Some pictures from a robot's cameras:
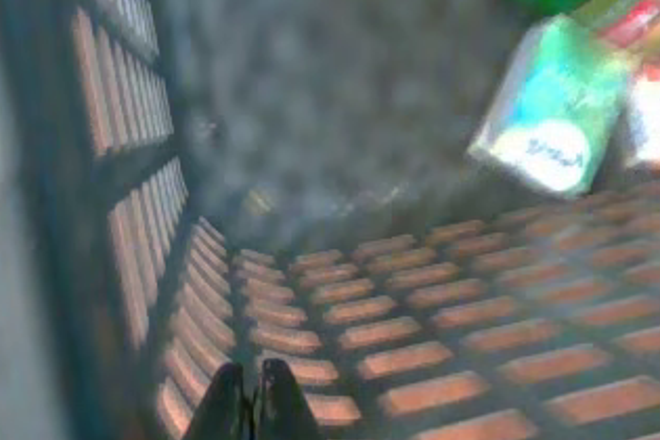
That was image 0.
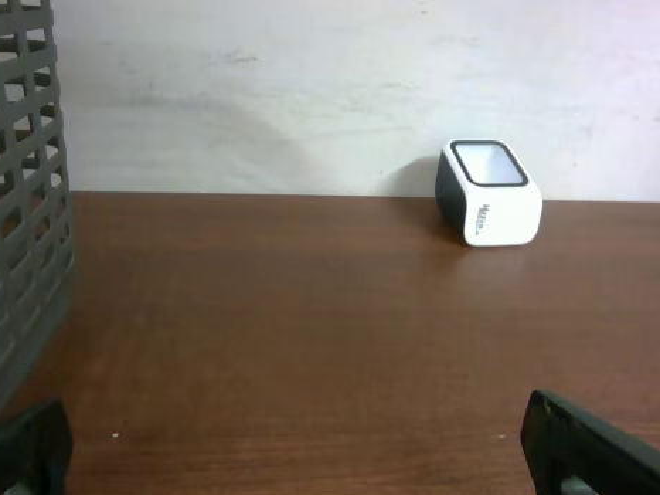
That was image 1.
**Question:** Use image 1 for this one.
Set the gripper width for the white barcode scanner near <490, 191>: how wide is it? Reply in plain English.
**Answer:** Probably around 12.2 cm.

